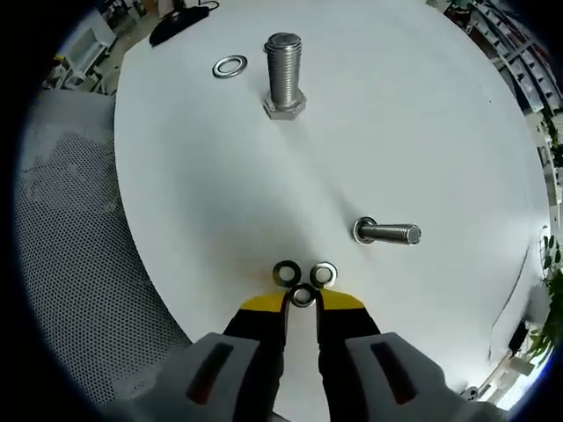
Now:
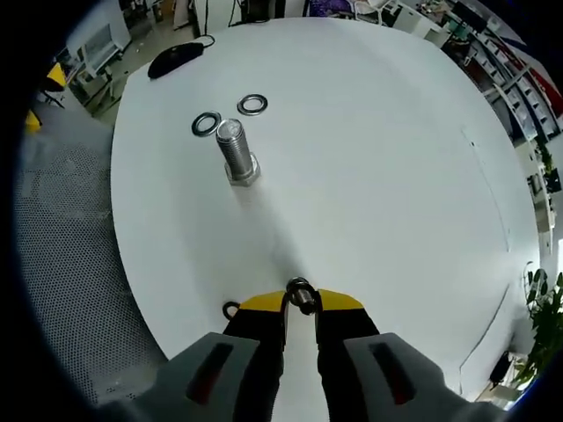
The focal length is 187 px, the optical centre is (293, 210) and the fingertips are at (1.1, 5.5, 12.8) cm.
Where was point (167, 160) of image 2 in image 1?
[184, 108]
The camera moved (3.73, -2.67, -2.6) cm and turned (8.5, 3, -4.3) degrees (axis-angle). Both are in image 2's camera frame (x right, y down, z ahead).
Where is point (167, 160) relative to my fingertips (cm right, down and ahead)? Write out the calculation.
In image 1: (184, 108)
Lens distortion: too large to triangulate
Depth by eye ≈ 16.4 cm
Right of the camera ≈ -13.8 cm
Down from the camera ≈ -5.5 cm
Offset = (right, down, depth) - fingertips = (-13.8, -5.5, 16.4) - (1.1, 5.5, 12.8) = (-14.9, -11.0, 3.6) cm
If I closed now, would that point be between the fingertips? no
